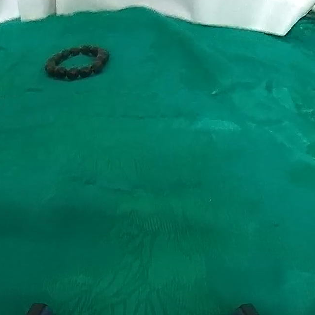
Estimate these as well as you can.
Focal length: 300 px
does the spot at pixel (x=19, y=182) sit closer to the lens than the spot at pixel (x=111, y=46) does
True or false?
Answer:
True
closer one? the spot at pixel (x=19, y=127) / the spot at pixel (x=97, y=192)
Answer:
The spot at pixel (x=97, y=192)
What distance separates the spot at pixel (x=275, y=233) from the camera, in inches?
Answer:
5.4 inches
